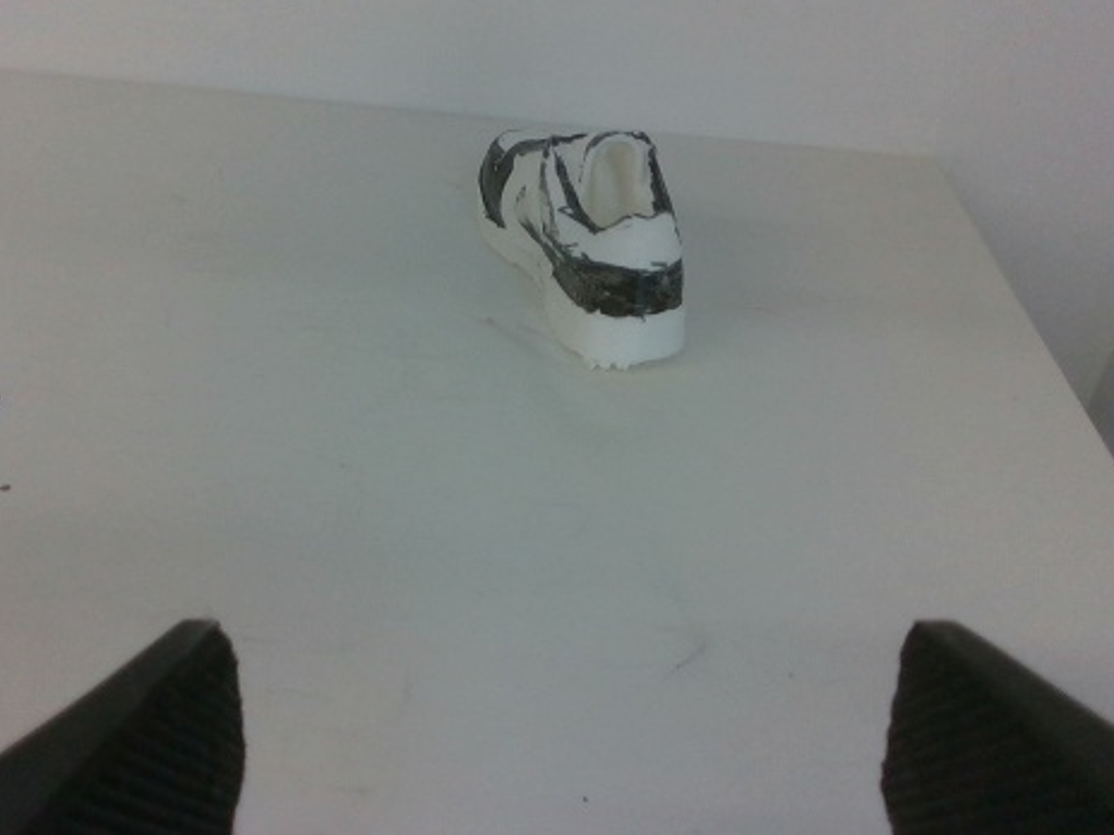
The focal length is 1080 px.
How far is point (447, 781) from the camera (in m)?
0.270
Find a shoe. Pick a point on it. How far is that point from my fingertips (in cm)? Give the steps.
Where the fingertips would meet: at (574, 690), depth ~ 11.9 cm
Shoe: at (579, 226), depth ~ 39.3 cm
Forward = object depth - fingertip depth = 39.3 - 11.9 = 27.4 cm
Right of the fingertips ~ 1.7 cm
Down from the fingertips ~ -9.5 cm
Total distance = sqrt(forward**2 + right**2 + down**2) = sqrt(27.4**2 + 1.7**2 + (-9.5)**2) = 29.0 cm
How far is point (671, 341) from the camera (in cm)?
42.8
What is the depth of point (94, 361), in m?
0.398
